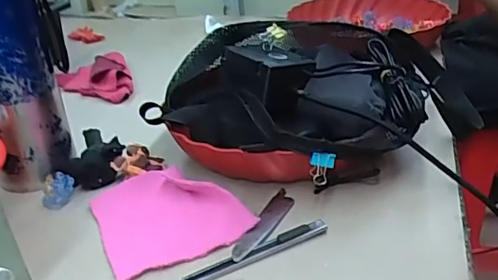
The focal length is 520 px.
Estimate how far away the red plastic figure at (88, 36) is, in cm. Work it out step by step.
Endpoints: (72, 31), (103, 39)
Physical size ≈ 6.0 cm
Apparent size = sqrt((103 - 72)^2 + (39 - 31)^2) = 32 px
Distance from the camera = focal length * physical size / apparent size = 520 * 6.0 / 32 = 97.5 cm
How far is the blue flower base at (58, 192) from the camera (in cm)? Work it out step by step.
Endpoints: (57, 171), (57, 209)
Physical size ≈ 3.7 cm
Apparent size = 209 - 171 = 38 px
Distance from the camera = focal length * physical size / apparent size = 520 * 3.7 / 38 = 50.6 cm
